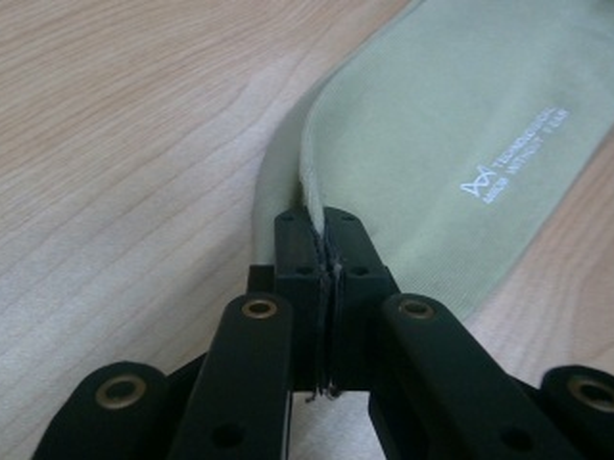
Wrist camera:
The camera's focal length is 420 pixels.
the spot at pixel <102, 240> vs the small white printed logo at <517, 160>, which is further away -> the small white printed logo at <517, 160>
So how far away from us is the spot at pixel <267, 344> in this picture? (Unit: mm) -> roughly 64 millimetres
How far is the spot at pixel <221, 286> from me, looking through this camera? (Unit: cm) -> roughly 11.2 centimetres
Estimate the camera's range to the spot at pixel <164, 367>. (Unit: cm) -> roughly 10.2 centimetres
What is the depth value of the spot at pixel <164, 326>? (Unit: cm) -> roughly 10.5 centimetres
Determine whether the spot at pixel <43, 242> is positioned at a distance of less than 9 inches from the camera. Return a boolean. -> true
